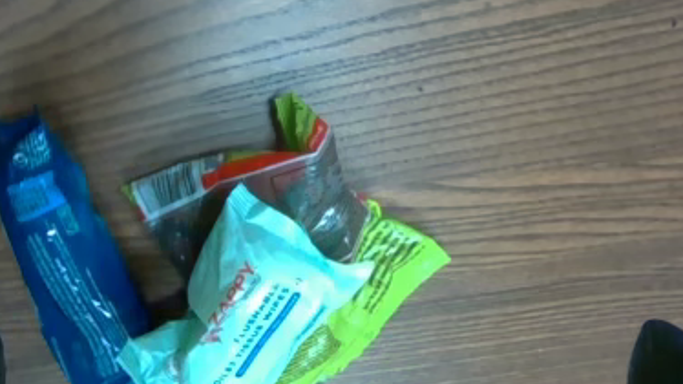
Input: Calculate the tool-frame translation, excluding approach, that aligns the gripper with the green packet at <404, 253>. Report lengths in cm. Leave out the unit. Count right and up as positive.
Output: [5.5, -13.1]
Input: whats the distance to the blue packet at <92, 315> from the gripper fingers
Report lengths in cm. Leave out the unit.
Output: 22.2
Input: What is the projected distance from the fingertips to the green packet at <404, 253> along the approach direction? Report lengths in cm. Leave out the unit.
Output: 20.2
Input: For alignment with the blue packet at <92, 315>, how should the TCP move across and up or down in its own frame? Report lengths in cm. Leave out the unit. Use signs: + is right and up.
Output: [-10.3, -12.9]
